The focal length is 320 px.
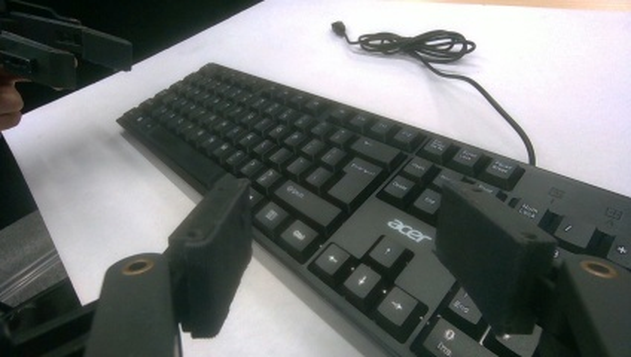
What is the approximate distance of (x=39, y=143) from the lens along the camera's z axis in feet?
1.204

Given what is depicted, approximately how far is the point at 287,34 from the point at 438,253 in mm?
432

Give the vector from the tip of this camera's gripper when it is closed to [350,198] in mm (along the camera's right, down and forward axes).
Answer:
(11, 5, 73)

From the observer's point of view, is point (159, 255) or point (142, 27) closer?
point (159, 255)

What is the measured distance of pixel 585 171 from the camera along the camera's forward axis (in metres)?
0.188

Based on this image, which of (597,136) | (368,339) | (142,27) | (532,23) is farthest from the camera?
(142,27)

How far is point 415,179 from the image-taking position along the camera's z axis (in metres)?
0.185

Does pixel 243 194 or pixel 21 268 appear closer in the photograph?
pixel 243 194

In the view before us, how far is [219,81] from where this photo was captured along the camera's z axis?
34.5 centimetres

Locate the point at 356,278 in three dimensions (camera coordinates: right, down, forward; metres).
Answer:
(0.019, 0.047, 0.151)

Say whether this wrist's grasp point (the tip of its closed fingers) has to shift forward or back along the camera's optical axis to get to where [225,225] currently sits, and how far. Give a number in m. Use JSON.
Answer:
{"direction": "back", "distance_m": 0.036}

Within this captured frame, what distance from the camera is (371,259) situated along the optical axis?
0.157 metres

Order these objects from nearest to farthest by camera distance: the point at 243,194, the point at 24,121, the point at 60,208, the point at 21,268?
the point at 243,194, the point at 60,208, the point at 24,121, the point at 21,268

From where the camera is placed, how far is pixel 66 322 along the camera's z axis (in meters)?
0.061

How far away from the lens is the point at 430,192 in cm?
17.6

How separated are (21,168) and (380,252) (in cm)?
38.1

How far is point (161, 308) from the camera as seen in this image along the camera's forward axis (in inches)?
2.15

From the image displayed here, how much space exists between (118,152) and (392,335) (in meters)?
0.306

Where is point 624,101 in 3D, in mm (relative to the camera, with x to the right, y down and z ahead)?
(215, -53, 224)

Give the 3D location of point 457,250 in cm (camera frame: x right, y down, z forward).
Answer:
(4.0, 2.0, 9.0)

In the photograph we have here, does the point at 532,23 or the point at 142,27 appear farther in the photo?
the point at 142,27

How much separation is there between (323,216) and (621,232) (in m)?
0.134

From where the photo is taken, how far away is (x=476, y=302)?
8.1 cm

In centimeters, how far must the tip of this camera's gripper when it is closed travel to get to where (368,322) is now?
6.3

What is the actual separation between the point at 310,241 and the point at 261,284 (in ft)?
0.128

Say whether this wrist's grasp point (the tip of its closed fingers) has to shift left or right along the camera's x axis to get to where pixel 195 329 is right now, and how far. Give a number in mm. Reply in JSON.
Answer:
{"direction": "left", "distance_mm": 35}

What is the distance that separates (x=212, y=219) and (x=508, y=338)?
0.358 ft
